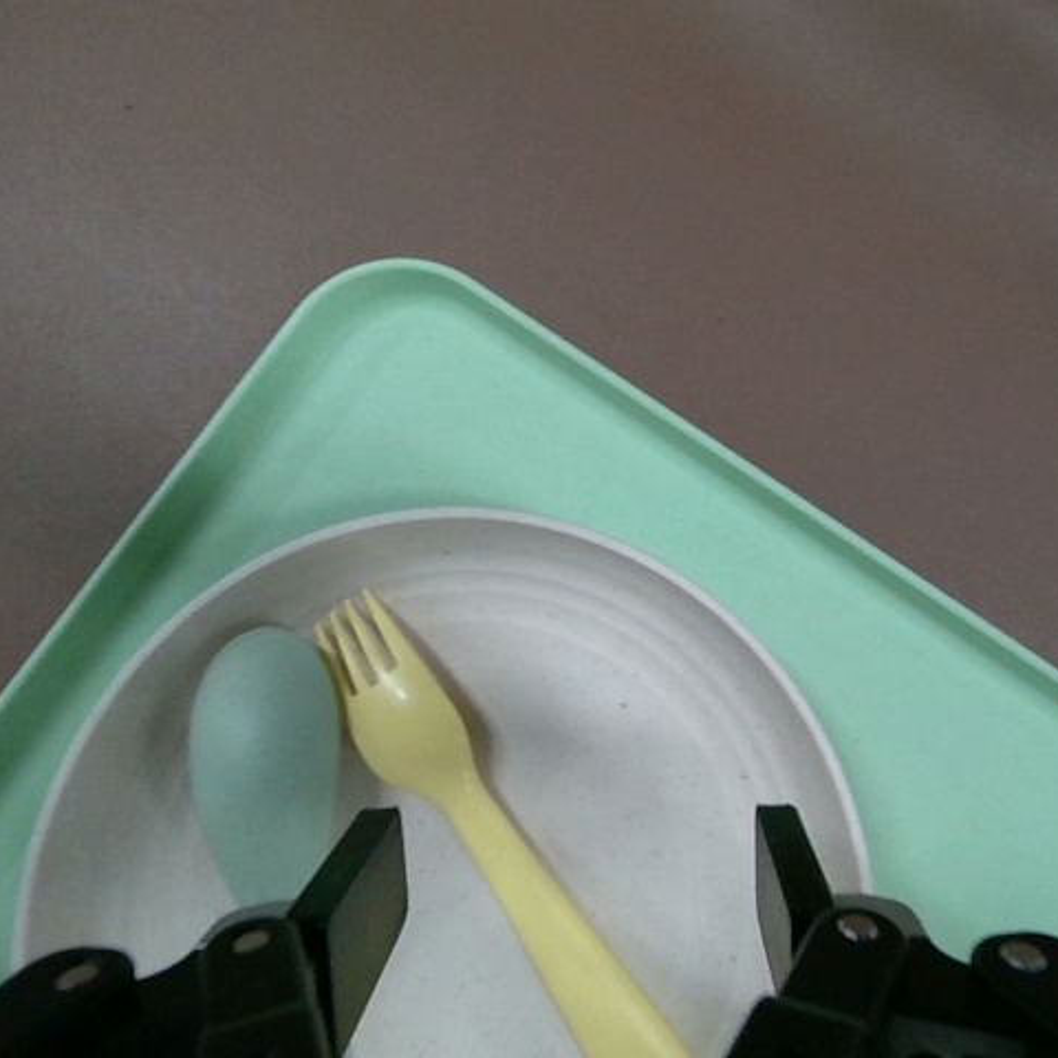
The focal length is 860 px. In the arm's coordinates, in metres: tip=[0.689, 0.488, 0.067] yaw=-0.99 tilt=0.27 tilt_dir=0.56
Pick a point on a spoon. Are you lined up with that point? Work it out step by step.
Spoon: pixel (263, 737)
Spot straight below the gripper: (591, 796)
Error right in the picture ≈ -0.075 m
Error up in the picture ≈ 0.019 m
Picture right, in the arm's axes = (cos(yaw), sin(yaw)) = (cos(-0.99), sin(-0.99)) = (0.549, -0.836)
Picture up, in the arm's axes = (-sin(yaw), cos(yaw)) = (0.836, 0.549)
Move = error right × picture right + error up × picture up = -0.075 × (0.549, -0.836) + 0.019 × (0.836, 0.549) = (-0.025, 0.073) m
New position = tip + move = (0.689, 0.488) + (-0.025, 0.073) = (0.664, 0.561) m
Distance to move = √((-0.025)² + 0.073²) = 0.077 m
Lined up (within 0.02 m)? 0.077 ≥ 0.02, so no
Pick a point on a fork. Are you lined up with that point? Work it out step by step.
Fork: pixel (455, 781)
Spot straight below the gripper: (591, 796)
Error right in the picture ≈ -0.034 m
Error up in the picture ≈ 0.007 m
Picture right, in the arm's axes = (cos(yaw), sin(yaw)) = (cos(-0.99), sin(-0.99)) = (0.549, -0.836)
Picture up, in the arm's axes = (-sin(yaw), cos(yaw)) = (0.836, 0.549)
Move = error right × picture right + error up × picture up = -0.034 × (0.549, -0.836) + 0.007 × (0.836, 0.549) = (-0.013, 0.032) m
New position = tip + move = (0.689, 0.488) + (-0.013, 0.032) = (0.676, 0.520) m
Distance to move = √((-0.013)² + 0.032²) = 0.035 m
Lined up (within 0.02 m)? 0.035 ≥ 0.02, so no
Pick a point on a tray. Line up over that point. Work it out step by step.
Tray: pixel (962, 728)
Spot straight below the gripper: (591, 796)
Error right in the picture ≈ 0.100 m
Error up in the picture ≈ 0.016 m
Picture right, in the arm's axes = (cos(yaw), sin(yaw)) = (cos(-0.99), sin(-0.99)) = (0.549, -0.836)
Picture up, in the arm's axes = (-sin(yaw), cos(yaw)) = (0.836, 0.549)
Move = error right × picture right + error up × picture up = 0.100 × (0.549, -0.836) + 0.016 × (0.836, 0.549) = (0.068, -0.075) m
New position = tip + move = (0.689, 0.488) + (0.068, -0.075) = (0.757, 0.413) m
Distance to move = √(0.068² + (-0.075)²) = 0.101 m
Lined up to begin with (within 0.02 m)? 0.101 ≥ 0.02, so no
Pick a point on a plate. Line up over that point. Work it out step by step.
Plate: pixel (653, 706)
Spot straight below the gripper: (591, 796)
Error right in the picture ≈ 0.017 m
Error up in the picture ≈ 0.024 m
Picture right, in the arm's axes = (cos(yaw), sin(yaw)) = (cos(-0.99), sin(-0.99)) = (0.549, -0.836)
Picture up, in the arm's axes = (-sin(yaw), cos(yaw)) = (0.836, 0.549)
Move = error right × picture right + error up × picture up = 0.017 × (0.549, -0.836) + 0.024 × (0.836, 0.549) = (0.029, -0.001) m
New position = tip + move = (0.689, 0.488) + (0.029, -0.001) = (0.718, 0.487) m
Distance to move = √(0.029² + (-0.001)²) = 0.029 m
Lined up to begin with (within 0.02 m)? 0.029 ≥ 0.02, so no
